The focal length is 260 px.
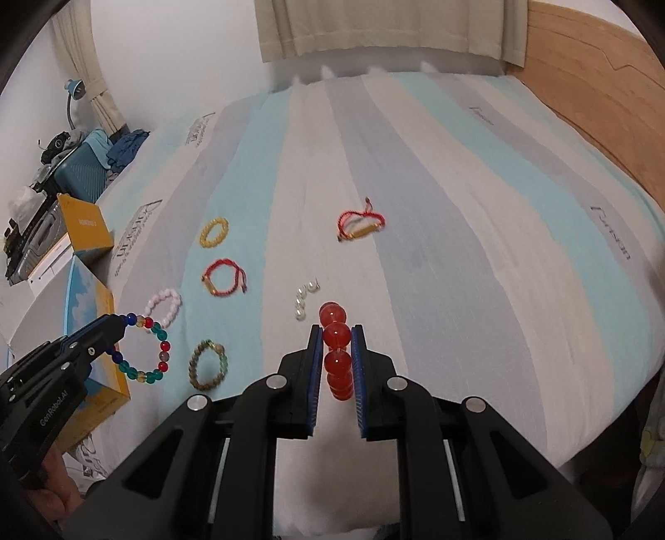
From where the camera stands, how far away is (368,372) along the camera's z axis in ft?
0.28

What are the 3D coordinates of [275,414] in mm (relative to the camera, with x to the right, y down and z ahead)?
(-19, 43, 66)

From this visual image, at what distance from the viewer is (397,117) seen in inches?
24.75

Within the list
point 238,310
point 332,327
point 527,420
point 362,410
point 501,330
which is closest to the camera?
point 362,410

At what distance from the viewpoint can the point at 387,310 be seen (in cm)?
27.8

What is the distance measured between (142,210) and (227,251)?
1.332 ft

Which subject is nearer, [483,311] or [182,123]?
[483,311]

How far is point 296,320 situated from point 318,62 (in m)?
1.14

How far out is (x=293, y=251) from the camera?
346mm

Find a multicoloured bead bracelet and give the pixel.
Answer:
[145, 349]

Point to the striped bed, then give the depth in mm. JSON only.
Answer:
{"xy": [456, 249], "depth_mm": 316}

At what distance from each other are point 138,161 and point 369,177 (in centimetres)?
101.6

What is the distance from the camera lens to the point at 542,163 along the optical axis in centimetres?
44.1

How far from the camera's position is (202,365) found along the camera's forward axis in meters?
0.26

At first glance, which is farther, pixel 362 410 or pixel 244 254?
pixel 244 254

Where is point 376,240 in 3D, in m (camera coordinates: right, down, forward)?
(0.049, -0.040, 0.339)

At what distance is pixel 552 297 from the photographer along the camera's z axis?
252 mm

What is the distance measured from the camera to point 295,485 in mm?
175

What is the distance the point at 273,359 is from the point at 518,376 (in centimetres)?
26.8
